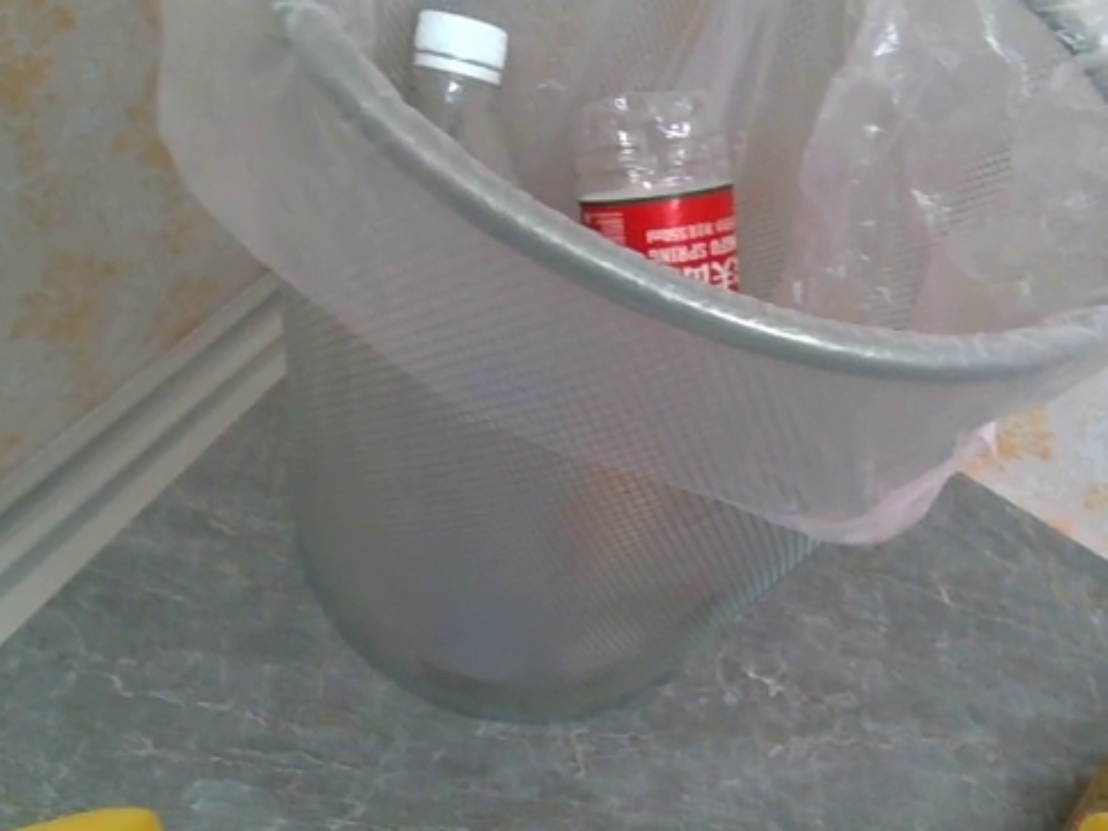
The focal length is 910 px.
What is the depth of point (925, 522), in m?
0.55
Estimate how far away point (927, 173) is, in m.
0.32
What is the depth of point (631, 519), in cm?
23.9
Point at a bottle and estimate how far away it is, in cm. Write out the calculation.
Location: (654, 175)
Edges: (580, 196), (734, 188)
Apparent size = √((734 - 580)² + (196 - 188)²) = 154 px
Physical size ≈ 6.3 cm
Distance from the camera = focal length × physical size / apparent size = 910 × 6.3 / 154 = 37.2 cm
